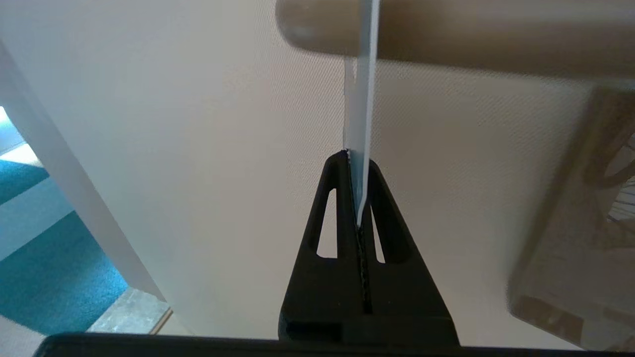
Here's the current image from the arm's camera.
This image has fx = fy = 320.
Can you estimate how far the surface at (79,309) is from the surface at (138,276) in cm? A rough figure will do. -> 34
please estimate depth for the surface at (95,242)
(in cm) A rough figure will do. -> 148
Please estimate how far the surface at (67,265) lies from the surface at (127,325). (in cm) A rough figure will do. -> 53
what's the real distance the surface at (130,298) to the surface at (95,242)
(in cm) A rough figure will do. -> 47
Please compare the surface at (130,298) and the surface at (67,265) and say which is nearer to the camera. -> surface at (130,298)
